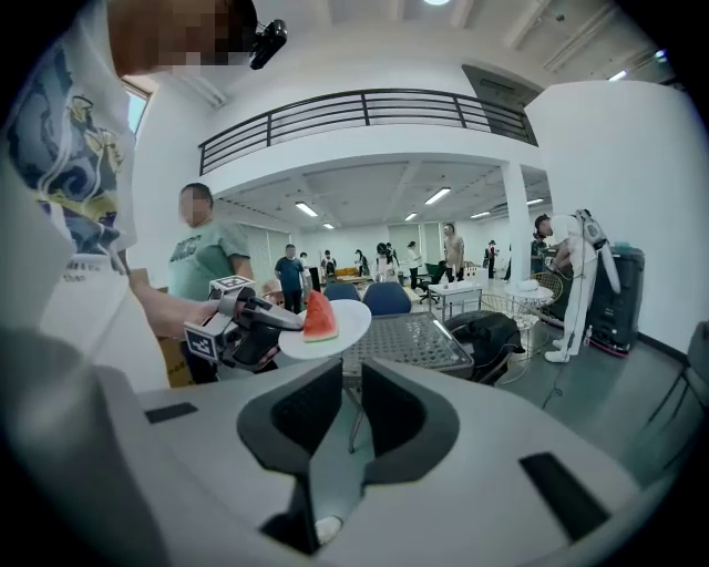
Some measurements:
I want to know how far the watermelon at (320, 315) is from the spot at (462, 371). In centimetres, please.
62.5
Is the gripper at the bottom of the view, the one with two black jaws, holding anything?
No, its two black jaws are open with nothing between them.
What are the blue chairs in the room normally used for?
Sitting on
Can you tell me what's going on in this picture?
A fisheye view of a bright, white-walled room with a balcony, where several people stand around chairs and tables while someone in the foreground uses a handheld gripper near a piece of fruit on a plate.
